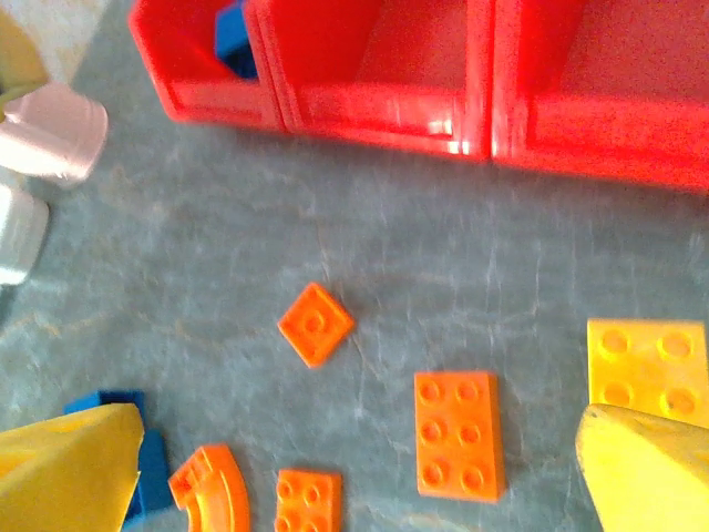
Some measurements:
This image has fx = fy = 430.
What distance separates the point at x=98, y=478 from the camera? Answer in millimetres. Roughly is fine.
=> 79
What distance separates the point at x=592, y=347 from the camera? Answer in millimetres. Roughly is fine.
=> 142
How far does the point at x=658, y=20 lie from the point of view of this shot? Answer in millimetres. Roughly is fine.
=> 193
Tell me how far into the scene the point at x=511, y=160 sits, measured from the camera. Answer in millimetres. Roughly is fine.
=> 180
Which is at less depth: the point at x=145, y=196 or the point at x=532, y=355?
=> point at x=532, y=355
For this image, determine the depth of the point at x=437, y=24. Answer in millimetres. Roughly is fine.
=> 251
